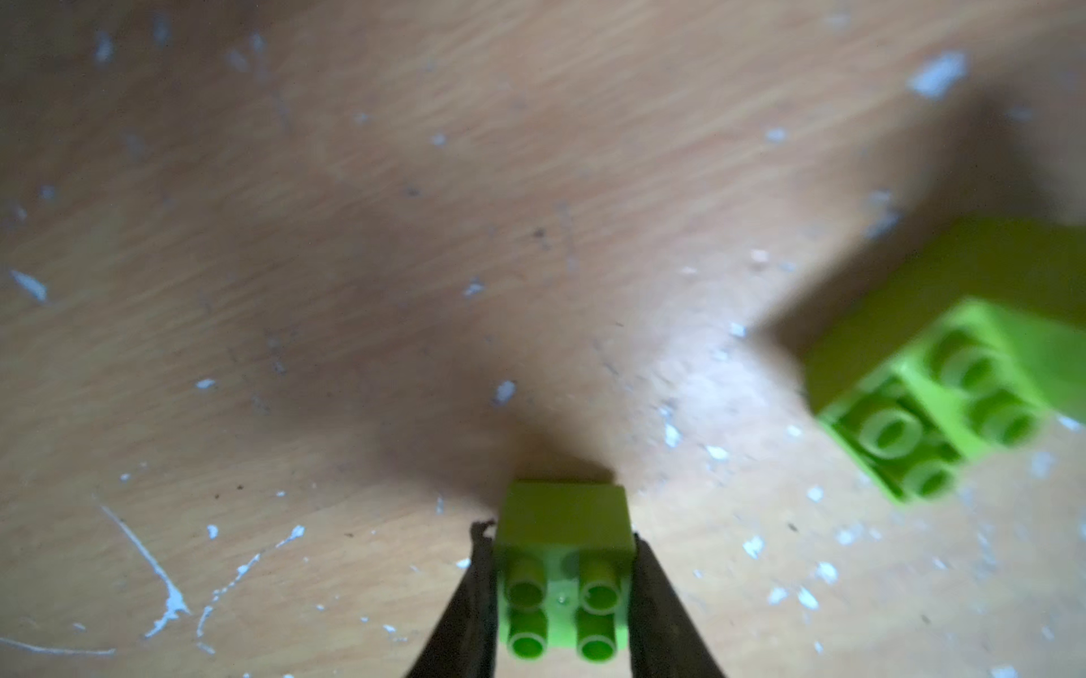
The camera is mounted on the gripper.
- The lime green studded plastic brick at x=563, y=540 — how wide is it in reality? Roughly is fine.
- 1 inch
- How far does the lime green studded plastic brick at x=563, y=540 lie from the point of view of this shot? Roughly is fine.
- 3 inches
